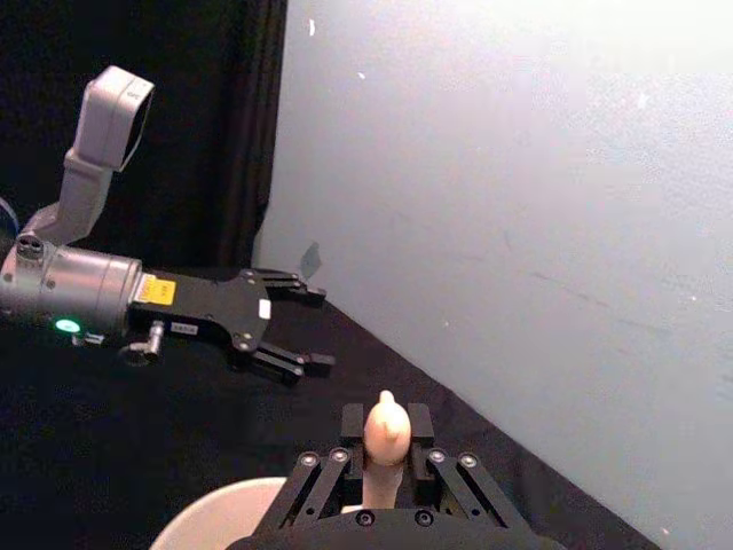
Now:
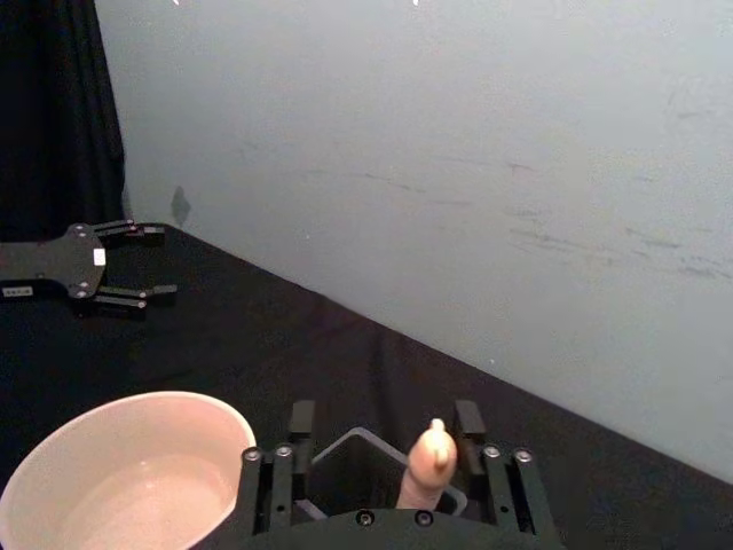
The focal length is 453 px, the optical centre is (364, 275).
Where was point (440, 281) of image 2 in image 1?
[608, 412]
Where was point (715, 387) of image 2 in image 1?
out of view
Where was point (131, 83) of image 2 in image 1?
[294, 140]
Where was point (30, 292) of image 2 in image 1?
[194, 332]
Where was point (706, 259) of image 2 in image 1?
out of view
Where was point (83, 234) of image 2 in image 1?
[251, 281]
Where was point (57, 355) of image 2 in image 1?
[184, 394]
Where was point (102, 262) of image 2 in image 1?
[267, 316]
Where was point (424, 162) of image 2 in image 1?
[615, 274]
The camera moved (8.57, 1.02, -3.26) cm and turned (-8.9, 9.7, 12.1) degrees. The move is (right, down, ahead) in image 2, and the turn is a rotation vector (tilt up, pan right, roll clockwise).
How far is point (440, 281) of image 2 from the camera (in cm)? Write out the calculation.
In image 1: (608, 412)
Lens distortion: small
Without the rotation = (608, 412) rotated by (8.9, -9.7, -12.1) degrees = (526, 291)
Shift in x = 526 − 440 = 86 px
Pixels from centre = 526 − 364 = 162 px
Depth = (focal length × move right − pixels from centre × move ahead) ÷ shift = (453 × 8.57 − 162 × (-3.26)) ÷ 86 = (3882.21 − (-528.12)) ÷ 86 = 4410.33 ÷ 86 = 51.3 cm
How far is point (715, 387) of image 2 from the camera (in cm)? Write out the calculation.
In image 1: out of view, so can't triangulate
Depth by eye ≈ 36.1 cm
